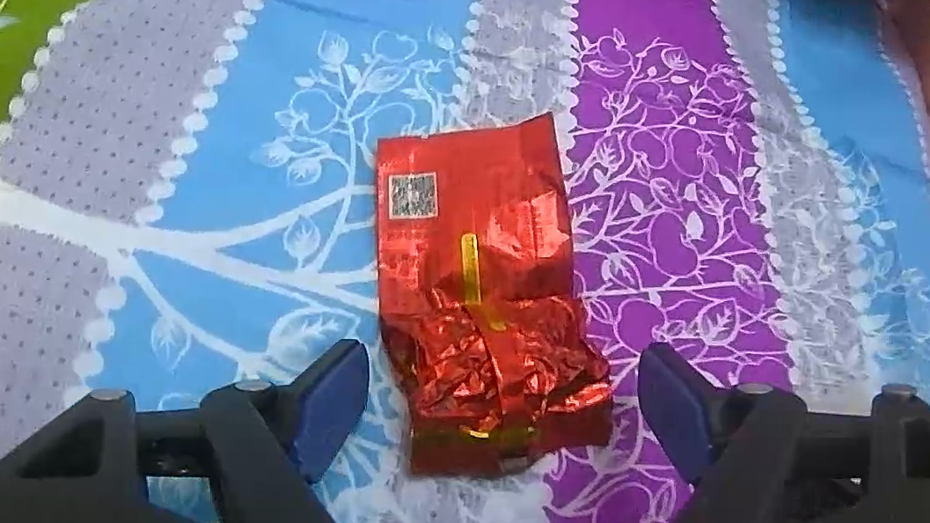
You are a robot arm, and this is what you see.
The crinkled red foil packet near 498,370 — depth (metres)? Roughly 0.15 metres from the viewpoint.
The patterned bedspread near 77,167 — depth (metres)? Roughly 0.16 metres from the viewpoint.
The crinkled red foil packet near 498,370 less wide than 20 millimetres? nope
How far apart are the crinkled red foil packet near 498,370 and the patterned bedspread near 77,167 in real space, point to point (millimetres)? roughly 133 millimetres
